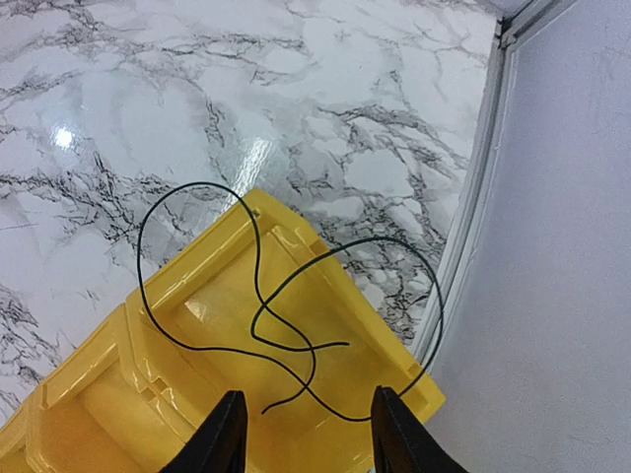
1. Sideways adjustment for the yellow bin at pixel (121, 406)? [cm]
Left 15.0 centimetres
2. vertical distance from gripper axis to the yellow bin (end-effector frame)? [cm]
Down 13.5 centimetres
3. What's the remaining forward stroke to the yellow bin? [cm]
7.8 centimetres
